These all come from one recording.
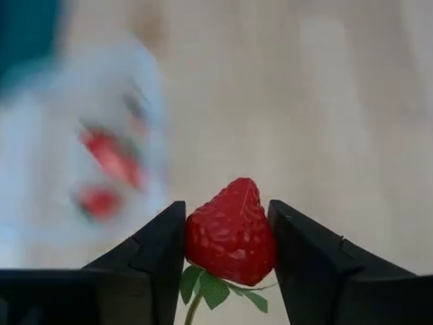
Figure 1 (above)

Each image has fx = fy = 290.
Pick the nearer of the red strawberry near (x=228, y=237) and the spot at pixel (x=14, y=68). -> the red strawberry near (x=228, y=237)
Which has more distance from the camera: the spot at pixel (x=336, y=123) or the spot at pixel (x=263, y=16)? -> the spot at pixel (x=263, y=16)
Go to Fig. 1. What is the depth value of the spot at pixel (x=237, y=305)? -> about 24.5 cm
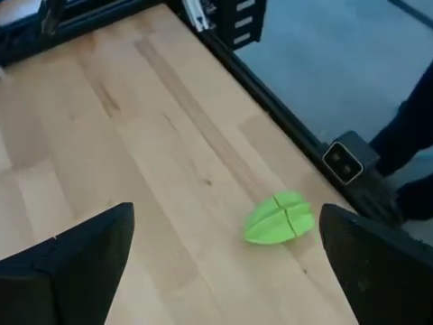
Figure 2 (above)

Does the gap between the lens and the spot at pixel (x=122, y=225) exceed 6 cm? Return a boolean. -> true
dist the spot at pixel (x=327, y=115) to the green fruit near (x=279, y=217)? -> about 115.1 cm
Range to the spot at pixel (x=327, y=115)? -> about 133.9 cm
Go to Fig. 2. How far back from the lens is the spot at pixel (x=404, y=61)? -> about 150.7 cm
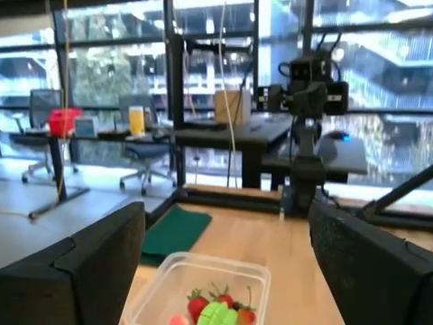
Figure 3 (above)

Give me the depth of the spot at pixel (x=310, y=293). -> about 50.6 cm
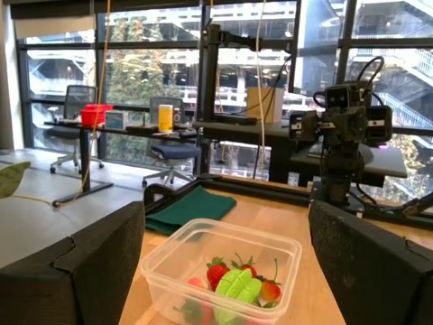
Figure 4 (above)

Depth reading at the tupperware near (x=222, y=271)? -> about 40.0 cm
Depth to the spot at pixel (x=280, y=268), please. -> about 41.9 cm
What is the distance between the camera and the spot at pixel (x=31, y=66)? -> about 364.0 cm
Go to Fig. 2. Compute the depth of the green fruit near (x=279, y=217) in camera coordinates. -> about 30.9 cm
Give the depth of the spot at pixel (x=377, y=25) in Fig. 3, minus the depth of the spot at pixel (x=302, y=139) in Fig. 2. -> 248.6 cm
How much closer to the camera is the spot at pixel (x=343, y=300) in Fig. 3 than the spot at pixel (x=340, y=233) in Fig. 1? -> 15.7 cm
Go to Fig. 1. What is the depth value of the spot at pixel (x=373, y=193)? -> about 24.4 cm
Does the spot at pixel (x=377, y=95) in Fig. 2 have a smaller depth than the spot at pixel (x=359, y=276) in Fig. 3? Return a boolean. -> false
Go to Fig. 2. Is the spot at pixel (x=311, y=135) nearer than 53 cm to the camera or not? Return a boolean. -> true
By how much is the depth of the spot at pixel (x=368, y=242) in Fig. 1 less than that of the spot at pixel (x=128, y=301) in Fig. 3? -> 24.2 cm
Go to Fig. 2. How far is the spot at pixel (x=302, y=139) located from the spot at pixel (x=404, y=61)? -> about 146.7 cm
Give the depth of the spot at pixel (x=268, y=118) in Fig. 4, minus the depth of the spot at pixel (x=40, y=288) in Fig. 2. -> 120.1 cm
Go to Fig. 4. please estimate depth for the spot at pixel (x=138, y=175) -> about 340.4 cm
